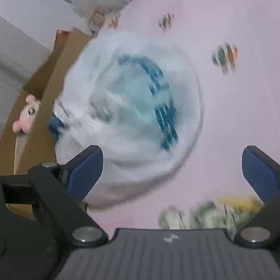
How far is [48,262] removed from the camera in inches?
2.19

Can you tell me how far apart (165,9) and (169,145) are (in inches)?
14.41

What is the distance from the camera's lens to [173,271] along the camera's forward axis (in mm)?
53

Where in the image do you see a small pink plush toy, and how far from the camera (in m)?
[26, 114], 0.657 m

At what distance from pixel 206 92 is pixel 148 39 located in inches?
4.12

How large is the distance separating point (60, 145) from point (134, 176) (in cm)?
12.2

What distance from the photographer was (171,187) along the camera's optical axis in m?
0.303

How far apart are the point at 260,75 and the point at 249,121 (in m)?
0.051

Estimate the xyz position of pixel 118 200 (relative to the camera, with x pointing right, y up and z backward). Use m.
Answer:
(-0.027, -0.072, -0.336)

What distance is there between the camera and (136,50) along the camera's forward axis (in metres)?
0.342

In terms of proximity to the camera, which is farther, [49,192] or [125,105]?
[125,105]

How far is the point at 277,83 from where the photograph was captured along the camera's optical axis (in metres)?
0.245

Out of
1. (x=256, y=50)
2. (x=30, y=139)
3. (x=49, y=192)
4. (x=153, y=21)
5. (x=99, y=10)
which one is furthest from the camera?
(x=99, y=10)

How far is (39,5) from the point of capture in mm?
2063

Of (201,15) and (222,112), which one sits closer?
(222,112)

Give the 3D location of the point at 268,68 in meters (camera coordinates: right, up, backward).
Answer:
(0.130, 0.070, -0.261)

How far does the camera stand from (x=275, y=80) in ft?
0.817

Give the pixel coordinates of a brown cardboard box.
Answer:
(41, 95)

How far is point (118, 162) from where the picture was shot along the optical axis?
1.028 ft
